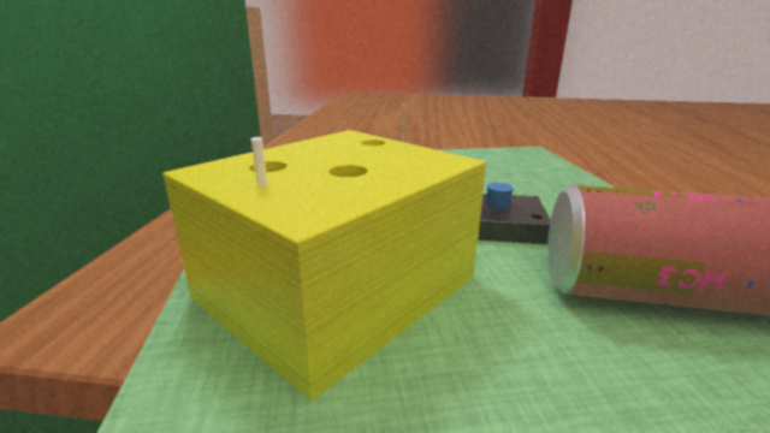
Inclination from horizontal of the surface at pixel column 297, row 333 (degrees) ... 90°
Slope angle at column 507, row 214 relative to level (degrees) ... 1°
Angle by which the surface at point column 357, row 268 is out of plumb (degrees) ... 0°
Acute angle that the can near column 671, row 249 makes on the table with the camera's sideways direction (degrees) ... 10°
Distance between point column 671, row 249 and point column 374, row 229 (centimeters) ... 15.6 centimetres
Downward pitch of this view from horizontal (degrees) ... 25°
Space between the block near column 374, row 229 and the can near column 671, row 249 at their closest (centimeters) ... 4.8 centimetres
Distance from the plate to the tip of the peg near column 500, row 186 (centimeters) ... 1.5 centimetres
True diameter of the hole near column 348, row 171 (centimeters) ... 2.1 centimetres
